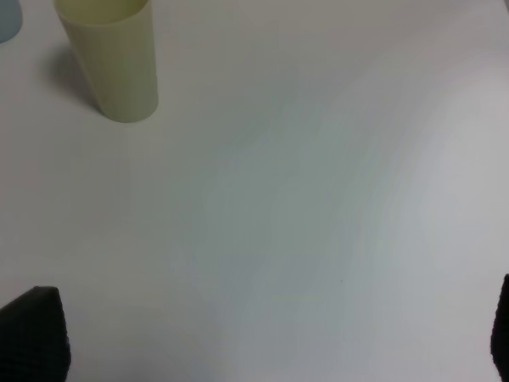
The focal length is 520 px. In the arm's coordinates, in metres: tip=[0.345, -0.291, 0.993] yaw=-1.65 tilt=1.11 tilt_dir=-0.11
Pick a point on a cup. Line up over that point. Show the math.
Cup: pixel (108, 28)
Spot straight below the gripper: below the image
Gap right in the image ≈ -0.106 m
Gap up in the image ≈ 0.278 m
Image right, in the arm's axes = (cos(yaw), sin(yaw)) = (cos(-1.65), sin(-1.65)) = (-0.079, -0.997)
Image up, in the arm's axes = (-sin(yaw), cos(yaw)) = (0.997, -0.079)
Move = gap right × image right + gap up × image up = -0.106 × (-0.079, -0.997) + 0.278 × (0.997, -0.079) = (0.286, 0.084) m
Goal = tip + move = (0.345, -0.291) + (0.286, 0.084) = (0.631, -0.207) m
Distance to move = √(0.286² + 0.084²) = 0.298 m
Lined up before the move (within 0.02 m)? 0.298 ≥ 0.02, so no
